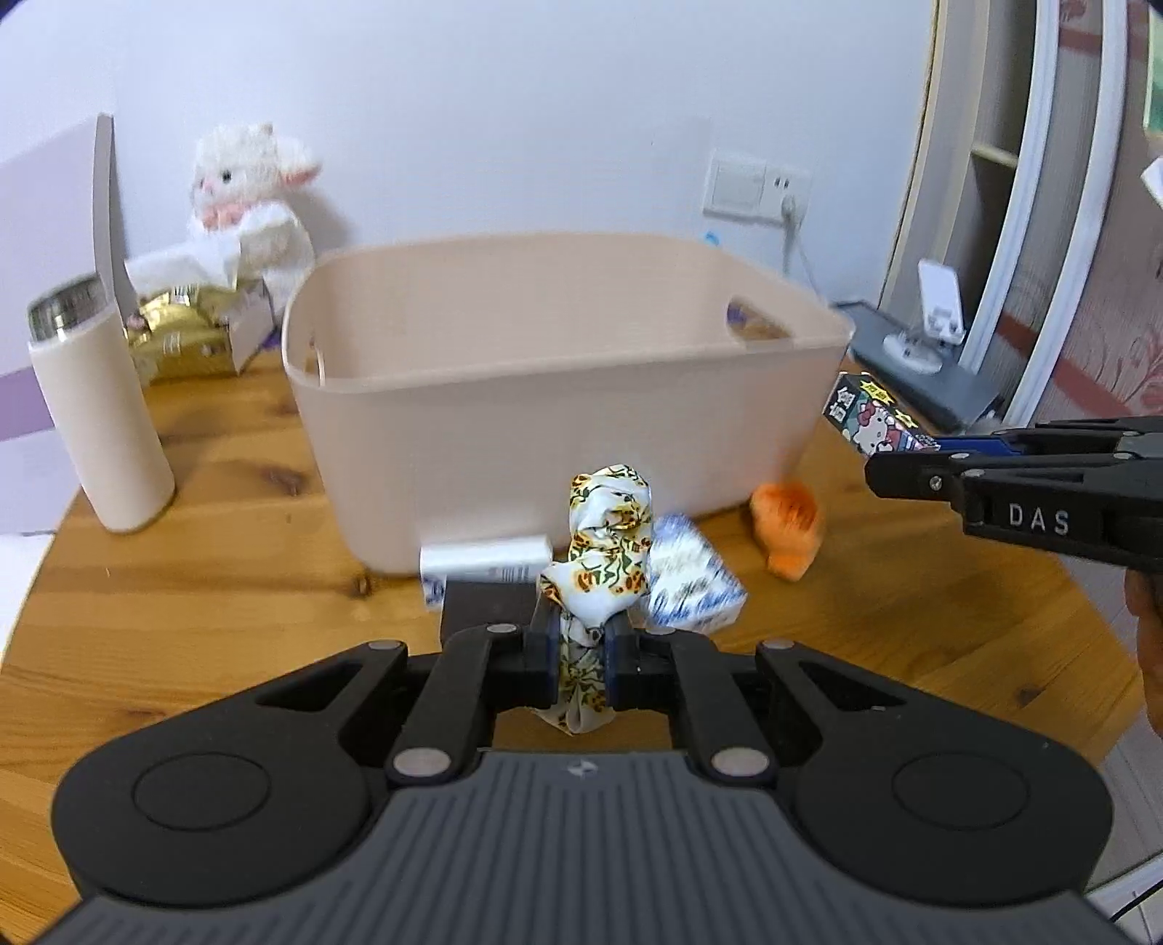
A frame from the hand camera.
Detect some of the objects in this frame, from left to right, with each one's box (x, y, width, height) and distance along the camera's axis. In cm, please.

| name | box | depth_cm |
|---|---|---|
| tissue pack | [126, 280, 149, 103] | 37.5 |
| white plush sheep | [189, 124, 130, 198] | 39.8 |
| beige plastic bin | [283, 233, 569, 340] | 18.6 |
| tissue pack | [648, 514, 99, 120] | 24.4 |
| white wall socket | [703, 152, 108, 73] | 65.5 |
| orange scrunchie | [750, 483, 73, 98] | 28.6 |
| tissue pack | [824, 372, 115, 83] | 20.4 |

